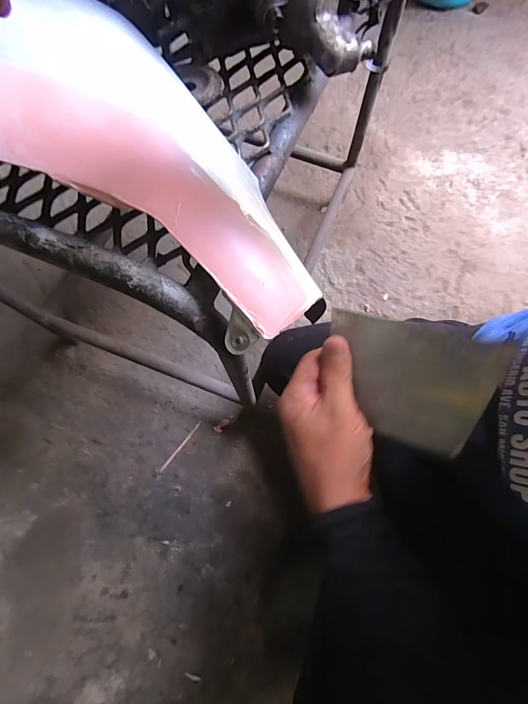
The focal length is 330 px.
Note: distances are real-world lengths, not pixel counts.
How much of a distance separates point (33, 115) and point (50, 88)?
0.85 inches

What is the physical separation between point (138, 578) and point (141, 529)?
0.085 metres

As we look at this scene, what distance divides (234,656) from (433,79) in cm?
158.7

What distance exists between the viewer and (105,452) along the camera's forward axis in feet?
2.228

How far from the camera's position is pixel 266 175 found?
1.007ft

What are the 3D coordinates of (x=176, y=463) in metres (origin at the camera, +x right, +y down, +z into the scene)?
(-0.176, 0.229, 0.665)

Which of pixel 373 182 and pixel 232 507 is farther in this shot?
pixel 373 182

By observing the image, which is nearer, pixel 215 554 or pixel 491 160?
pixel 215 554

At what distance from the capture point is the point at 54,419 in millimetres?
694

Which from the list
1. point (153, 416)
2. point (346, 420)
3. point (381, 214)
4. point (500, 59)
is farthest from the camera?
point (500, 59)

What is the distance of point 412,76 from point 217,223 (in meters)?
1.251

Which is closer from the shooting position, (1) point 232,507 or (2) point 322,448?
(2) point 322,448

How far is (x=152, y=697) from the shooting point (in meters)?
0.522

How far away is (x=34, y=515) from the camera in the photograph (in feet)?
2.094

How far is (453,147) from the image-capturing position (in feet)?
3.206

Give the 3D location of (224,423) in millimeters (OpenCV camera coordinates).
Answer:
(-83, 153, 691)

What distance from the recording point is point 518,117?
1016mm

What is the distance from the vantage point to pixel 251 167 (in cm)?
30.6

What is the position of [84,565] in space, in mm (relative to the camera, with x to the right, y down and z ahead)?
(-336, 400, 605)

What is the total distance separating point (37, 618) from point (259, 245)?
2.503ft

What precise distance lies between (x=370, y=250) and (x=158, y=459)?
69.9cm

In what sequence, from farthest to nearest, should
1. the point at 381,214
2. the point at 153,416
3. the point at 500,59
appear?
the point at 500,59 > the point at 381,214 > the point at 153,416

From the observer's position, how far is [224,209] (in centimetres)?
25.4
